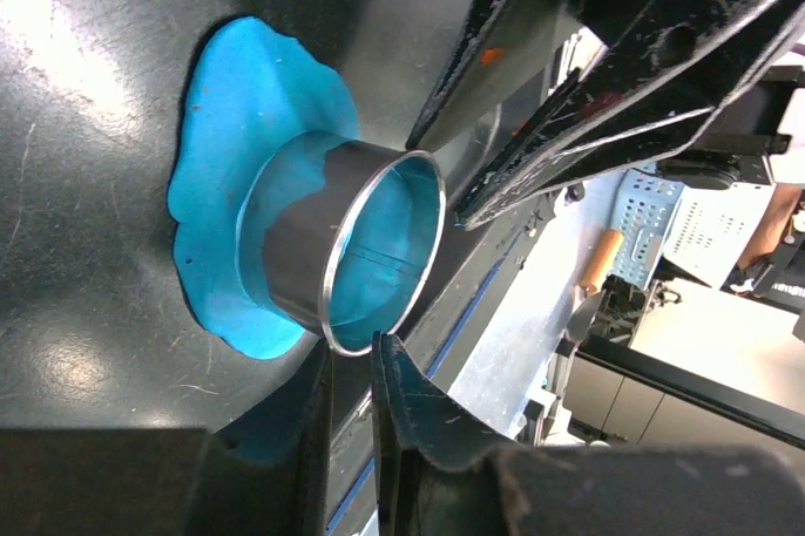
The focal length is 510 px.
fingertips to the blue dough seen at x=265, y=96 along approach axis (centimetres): 5
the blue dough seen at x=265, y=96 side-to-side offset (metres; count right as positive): -0.03
